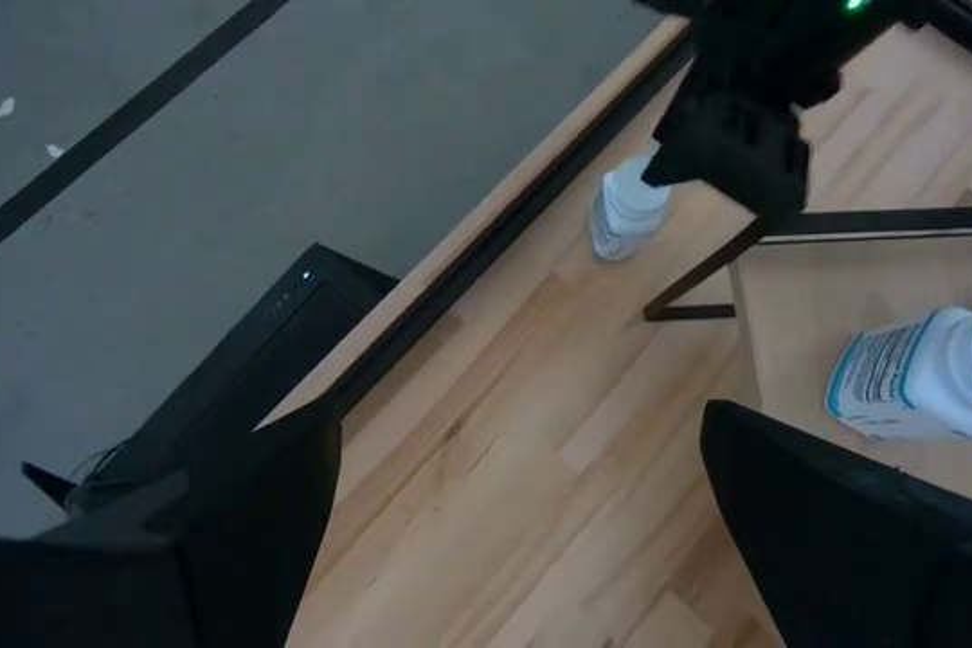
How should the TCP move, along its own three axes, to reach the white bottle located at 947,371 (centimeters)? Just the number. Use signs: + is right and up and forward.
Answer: (16.3, -3.2, 10.0)
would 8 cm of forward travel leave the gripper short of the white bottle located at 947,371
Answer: Yes
